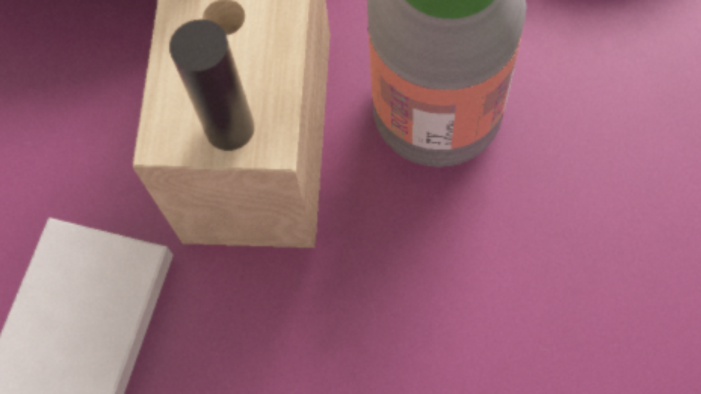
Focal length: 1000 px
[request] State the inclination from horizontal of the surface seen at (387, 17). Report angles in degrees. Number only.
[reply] 64
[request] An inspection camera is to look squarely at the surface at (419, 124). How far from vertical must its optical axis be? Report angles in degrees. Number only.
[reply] 90
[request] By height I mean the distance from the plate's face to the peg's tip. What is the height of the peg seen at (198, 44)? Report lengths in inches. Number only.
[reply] 1.8
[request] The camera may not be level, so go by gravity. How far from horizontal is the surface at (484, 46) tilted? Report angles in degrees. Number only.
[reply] 64
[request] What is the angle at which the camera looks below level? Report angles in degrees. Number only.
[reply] 70
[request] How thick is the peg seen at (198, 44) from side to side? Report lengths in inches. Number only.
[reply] 0.5
